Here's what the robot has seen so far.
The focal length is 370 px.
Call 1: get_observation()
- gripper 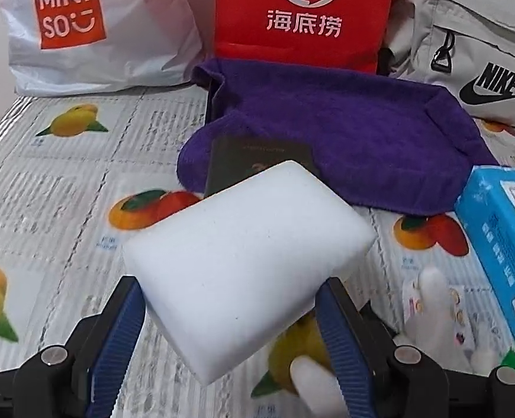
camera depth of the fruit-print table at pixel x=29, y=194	28.7 cm
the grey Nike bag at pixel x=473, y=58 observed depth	43.2 cm
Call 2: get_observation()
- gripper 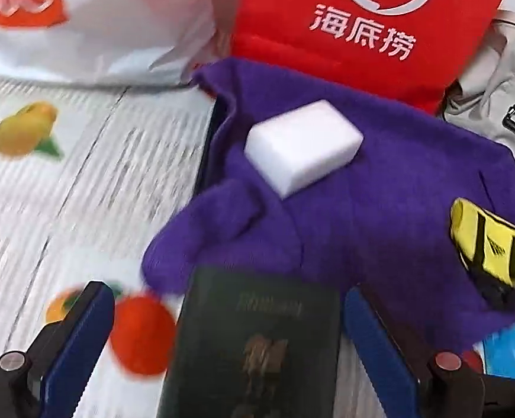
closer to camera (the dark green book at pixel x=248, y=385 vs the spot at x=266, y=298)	the dark green book at pixel x=248, y=385
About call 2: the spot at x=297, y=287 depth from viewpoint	17.5 cm
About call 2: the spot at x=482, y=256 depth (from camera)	26.3 cm
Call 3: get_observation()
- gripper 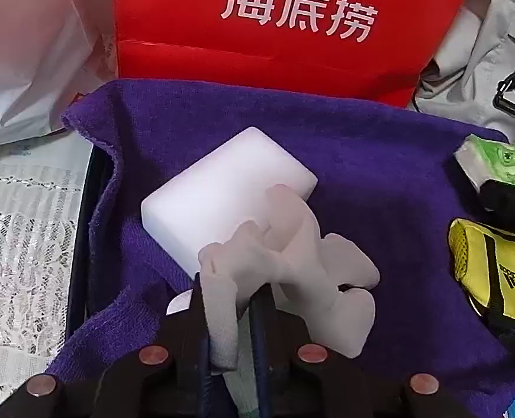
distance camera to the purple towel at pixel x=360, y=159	25.8 cm
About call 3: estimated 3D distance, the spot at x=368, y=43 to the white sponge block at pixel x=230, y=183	13.8 cm
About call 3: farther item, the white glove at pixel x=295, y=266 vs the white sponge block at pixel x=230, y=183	the white sponge block
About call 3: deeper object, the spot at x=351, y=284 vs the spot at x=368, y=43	the spot at x=368, y=43
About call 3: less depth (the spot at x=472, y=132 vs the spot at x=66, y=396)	the spot at x=66, y=396
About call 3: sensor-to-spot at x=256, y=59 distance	22.2 cm
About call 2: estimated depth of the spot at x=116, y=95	29.7 cm
